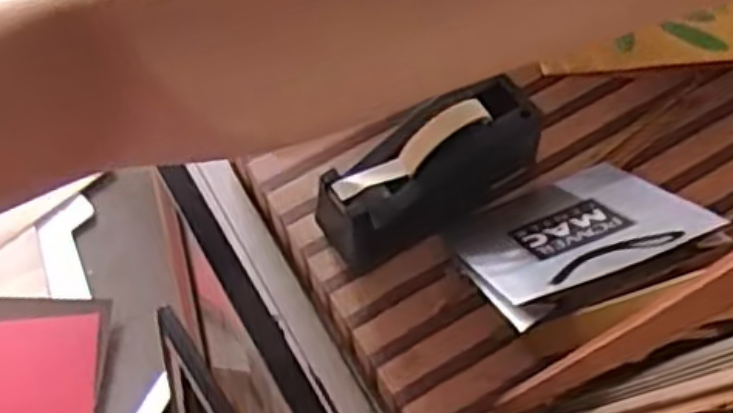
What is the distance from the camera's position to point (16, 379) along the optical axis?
5.506 ft

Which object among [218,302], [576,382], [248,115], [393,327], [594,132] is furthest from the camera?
[218,302]

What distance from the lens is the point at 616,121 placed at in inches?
36.09

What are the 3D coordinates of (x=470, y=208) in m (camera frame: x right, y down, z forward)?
(0.097, 0.001, 0.857)

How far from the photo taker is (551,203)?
82.7cm

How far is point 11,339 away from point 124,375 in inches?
9.56

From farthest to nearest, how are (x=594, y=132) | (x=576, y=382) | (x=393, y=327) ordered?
(x=594, y=132)
(x=393, y=327)
(x=576, y=382)

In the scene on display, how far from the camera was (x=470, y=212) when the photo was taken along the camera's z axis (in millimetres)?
859

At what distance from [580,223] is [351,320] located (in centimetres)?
21.6

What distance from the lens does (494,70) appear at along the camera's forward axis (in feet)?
0.923

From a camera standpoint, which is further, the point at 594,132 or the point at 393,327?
the point at 594,132

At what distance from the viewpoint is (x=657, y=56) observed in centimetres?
85.3

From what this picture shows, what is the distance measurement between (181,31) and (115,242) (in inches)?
58.29

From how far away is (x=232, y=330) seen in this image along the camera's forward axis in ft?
5.092

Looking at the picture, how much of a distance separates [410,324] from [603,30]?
1.886 ft

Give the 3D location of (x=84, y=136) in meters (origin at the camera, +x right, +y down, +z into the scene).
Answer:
(-0.091, -0.022, 0.299)

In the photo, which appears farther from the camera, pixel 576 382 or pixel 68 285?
pixel 68 285

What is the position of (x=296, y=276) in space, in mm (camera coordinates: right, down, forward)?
(-71, 70, 928)

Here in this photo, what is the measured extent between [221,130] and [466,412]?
1.685 ft

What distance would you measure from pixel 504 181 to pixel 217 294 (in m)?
0.863

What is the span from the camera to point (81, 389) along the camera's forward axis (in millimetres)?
1682

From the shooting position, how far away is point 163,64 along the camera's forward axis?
0.960 ft

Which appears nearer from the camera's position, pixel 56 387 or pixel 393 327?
pixel 393 327
